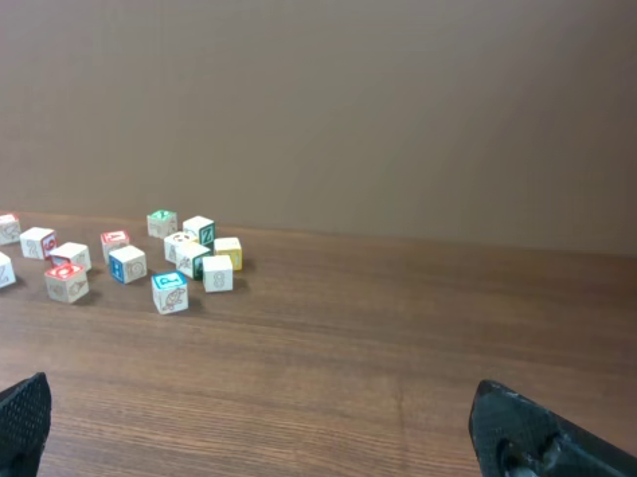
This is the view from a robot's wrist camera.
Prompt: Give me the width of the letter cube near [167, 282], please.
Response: roughly 3.3cm

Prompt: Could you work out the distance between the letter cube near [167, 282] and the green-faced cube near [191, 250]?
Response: roughly 7.0cm

